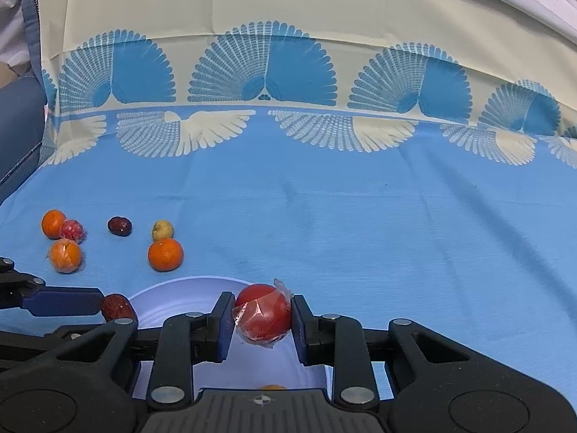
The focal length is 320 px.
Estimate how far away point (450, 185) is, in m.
0.400
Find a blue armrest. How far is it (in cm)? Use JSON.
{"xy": [1, 120], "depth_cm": 41.8}
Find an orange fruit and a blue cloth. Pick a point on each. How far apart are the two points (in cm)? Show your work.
Orange fruit: at (164, 255), depth: about 31.6 cm
Blue cloth: at (477, 249), depth: about 31.2 cm
Difference in the image plane: about 34.7 cm
Depth difference = 31.6 - 31.2 = 0.4 cm
Total distance = sqrt(difference in the image plane^2 + depth difference^2) = sqrt(34.7^2 + 0.4^2) = 34.7 cm
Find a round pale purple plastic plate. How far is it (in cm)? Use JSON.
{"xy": [250, 367], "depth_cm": 23.7}
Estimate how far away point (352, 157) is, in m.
0.463
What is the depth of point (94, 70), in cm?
52.1
